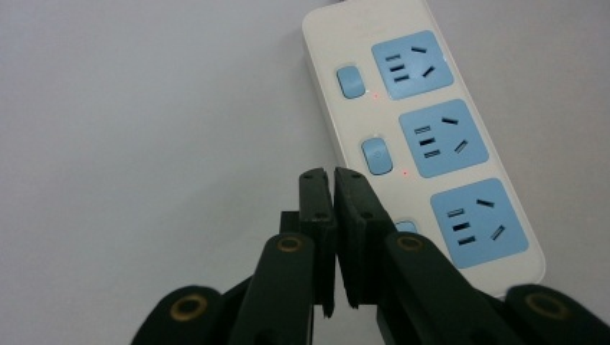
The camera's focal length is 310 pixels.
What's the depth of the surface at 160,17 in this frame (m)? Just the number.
0.215
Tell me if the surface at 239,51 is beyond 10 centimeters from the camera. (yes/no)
yes
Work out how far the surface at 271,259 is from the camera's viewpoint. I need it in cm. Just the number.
6.4
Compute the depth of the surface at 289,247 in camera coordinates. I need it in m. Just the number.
0.069
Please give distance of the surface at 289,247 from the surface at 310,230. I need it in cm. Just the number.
0.8
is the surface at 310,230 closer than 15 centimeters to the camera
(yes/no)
yes
